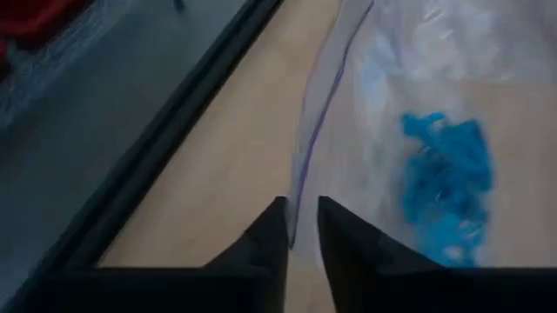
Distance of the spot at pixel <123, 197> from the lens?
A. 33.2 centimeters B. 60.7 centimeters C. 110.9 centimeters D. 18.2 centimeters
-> D
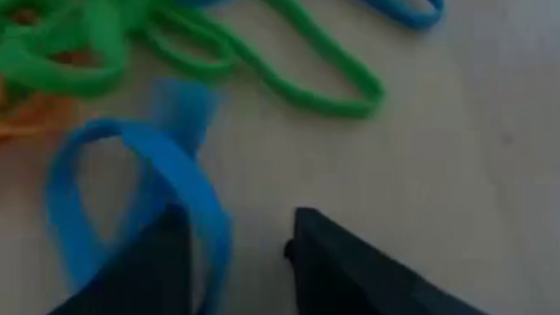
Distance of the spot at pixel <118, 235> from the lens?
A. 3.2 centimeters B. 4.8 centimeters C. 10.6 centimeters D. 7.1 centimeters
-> C
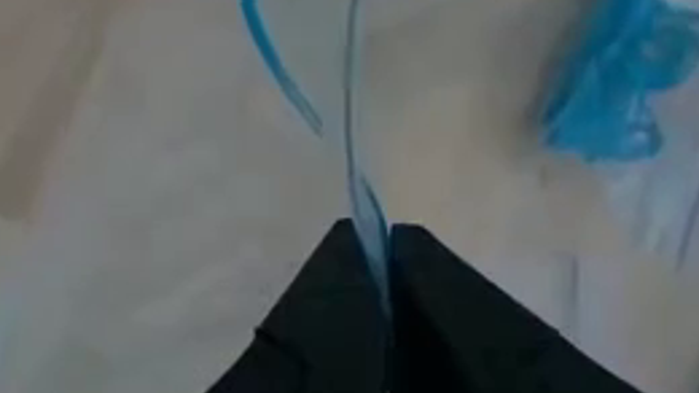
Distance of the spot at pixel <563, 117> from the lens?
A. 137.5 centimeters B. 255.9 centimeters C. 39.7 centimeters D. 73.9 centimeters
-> C
